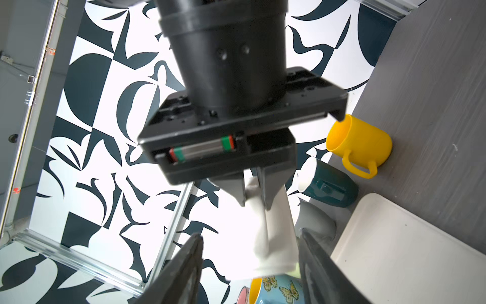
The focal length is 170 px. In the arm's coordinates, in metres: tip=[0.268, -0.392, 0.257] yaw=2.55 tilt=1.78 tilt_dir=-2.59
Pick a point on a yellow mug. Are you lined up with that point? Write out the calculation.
Yellow mug: pixel (357, 140)
Spot straight below the gripper: below the picture
Gap right in the picture ≈ 0.148 m
Gap up in the picture ≈ 0.227 m
Picture right, in the arm's axes = (cos(yaw), sin(yaw)) = (cos(2.55), sin(2.55)) = (-0.830, 0.558)
Picture up, in the arm's axes = (-sin(yaw), cos(yaw)) = (-0.558, -0.830)
Move = gap right · picture right + gap up · picture up = 0.148 · (-0.830, 0.558) + 0.227 · (-0.558, -0.830) = (-0.250, -0.106) m
Target = tip + move = (0.268, -0.392) + (-0.250, -0.106) = (0.018, -0.498) m
Length of the move = √((-0.250)² + (-0.106)²) = 0.272 m
Lined up (within 0.02 m)? 0.272 ≥ 0.02, so no
